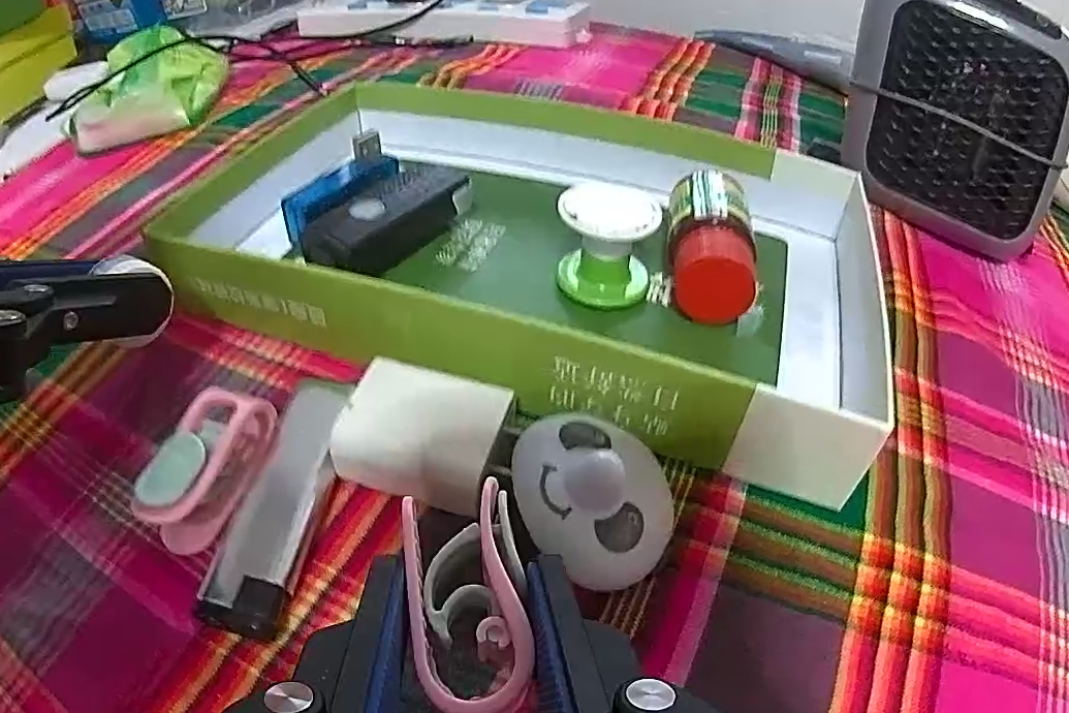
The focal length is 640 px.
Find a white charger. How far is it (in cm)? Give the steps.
Location: (417, 436)
Edges: (342, 410), (488, 454)
Apparent span = √((488 - 342)² + (454 - 410)²) = 152 px
Real span ≈ 3.8 cm
Distance from the camera = focal length × real span / apparent span = 640 × 3.8 / 152 = 16.0 cm
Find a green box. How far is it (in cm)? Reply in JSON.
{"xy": [443, 333], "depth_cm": 16.8}
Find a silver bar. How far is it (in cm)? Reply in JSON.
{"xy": [273, 514], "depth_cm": 15.1}
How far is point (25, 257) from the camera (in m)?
0.27
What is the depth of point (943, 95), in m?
0.19
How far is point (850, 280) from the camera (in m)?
0.20
